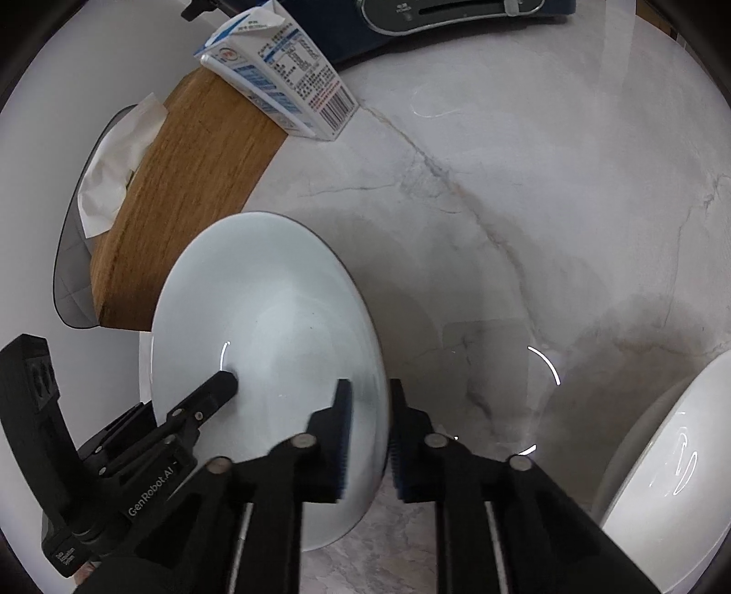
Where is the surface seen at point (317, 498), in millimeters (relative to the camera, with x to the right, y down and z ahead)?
(-14, 50, 65)

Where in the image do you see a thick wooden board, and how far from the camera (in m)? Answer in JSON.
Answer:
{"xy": [183, 192], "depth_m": 0.167}

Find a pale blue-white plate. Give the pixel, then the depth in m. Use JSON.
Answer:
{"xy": [274, 311], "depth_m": 0.154}

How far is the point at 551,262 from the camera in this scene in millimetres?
117

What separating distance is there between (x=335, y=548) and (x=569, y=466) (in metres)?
0.159

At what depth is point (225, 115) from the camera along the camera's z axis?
6.10 inches

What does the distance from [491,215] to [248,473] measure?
0.503ft

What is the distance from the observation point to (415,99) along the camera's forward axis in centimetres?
15.2

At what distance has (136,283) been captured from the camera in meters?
0.171

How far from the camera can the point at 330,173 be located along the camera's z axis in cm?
17.3

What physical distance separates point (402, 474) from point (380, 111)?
21.2 cm

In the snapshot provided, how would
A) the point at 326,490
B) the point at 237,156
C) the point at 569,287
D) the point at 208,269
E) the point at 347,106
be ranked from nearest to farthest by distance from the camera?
the point at 326,490 < the point at 569,287 < the point at 208,269 < the point at 347,106 < the point at 237,156

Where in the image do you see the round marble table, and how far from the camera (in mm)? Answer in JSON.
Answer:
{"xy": [503, 206], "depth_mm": 129}

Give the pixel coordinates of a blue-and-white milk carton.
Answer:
[283,78]

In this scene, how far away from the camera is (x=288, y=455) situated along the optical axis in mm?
70

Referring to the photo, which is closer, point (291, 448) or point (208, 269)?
point (291, 448)

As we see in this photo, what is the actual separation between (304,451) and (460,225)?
0.127m

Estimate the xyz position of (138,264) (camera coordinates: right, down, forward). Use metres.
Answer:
(-0.183, -0.042, 0.165)

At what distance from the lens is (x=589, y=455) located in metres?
0.097

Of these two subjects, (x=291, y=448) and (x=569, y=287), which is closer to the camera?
(x=291, y=448)

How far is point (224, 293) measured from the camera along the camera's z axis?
5.91 inches
